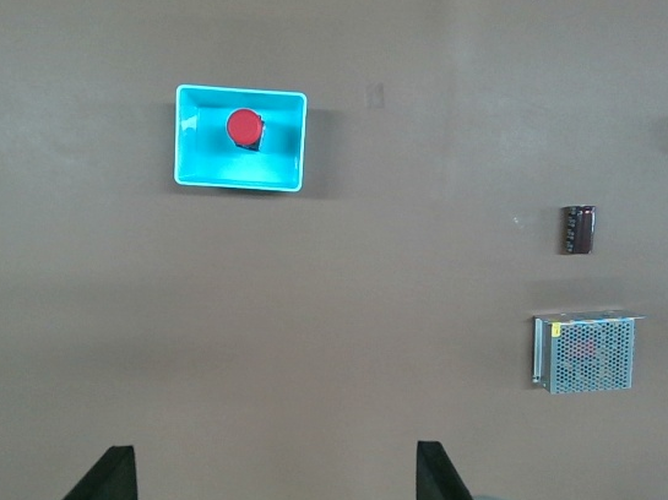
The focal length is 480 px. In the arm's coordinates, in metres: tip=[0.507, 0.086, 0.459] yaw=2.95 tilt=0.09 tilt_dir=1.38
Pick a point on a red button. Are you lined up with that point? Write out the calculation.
Red button: pixel (244, 125)
Where the gripper would land: (300, 259)
Gap right in the image ≈ -0.056 m
Gap up in the image ≈ 0.160 m
Image right, in the arm's axes = (cos(yaw), sin(yaw)) = (cos(2.95), sin(2.95)) = (-0.982, 0.190)
Image up, in the arm's axes = (-sin(yaw), cos(yaw)) = (-0.190, -0.982)
Move = gap right × image right + gap up × image up = -0.056 × (-0.982, 0.190) + 0.160 × (-0.190, -0.982) = (0.025, -0.168) m
Goal = tip + move = (0.507, 0.086) + (0.025, -0.168) = (0.532, -0.082) m
Distance to move = √(0.025² + (-0.168)²) = 0.170 m
Lined up (within 0.02 m)? 0.170 ≥ 0.02, so no
